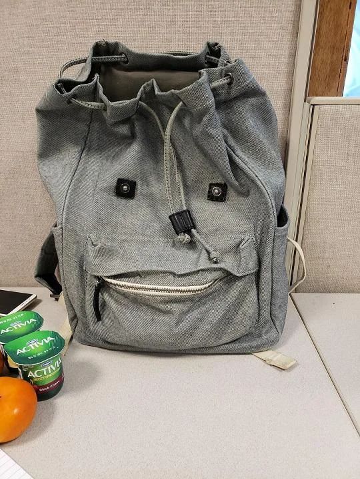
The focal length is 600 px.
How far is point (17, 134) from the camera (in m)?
0.860
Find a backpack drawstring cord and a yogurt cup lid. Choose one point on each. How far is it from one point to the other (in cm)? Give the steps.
Backpack drawstring cord: at (178, 178), depth ≈ 76.7 cm
Yogurt cup lid: at (35, 347), depth ≈ 68.4 cm
Offset in the image plane ≈ 26.0 cm
Depth offset = 76.7 − 68.4 = 8.3 cm
Distance = √(offset in the image plane² + depth offset²) = √(26.0² + 8.3²) = 27.3 cm
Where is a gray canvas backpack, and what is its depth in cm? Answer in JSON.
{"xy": [163, 201], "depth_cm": 77.5}
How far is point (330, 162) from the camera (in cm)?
85.3
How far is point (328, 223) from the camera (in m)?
0.887
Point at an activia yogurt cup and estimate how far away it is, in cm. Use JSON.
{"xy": [39, 361], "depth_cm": 67.8}
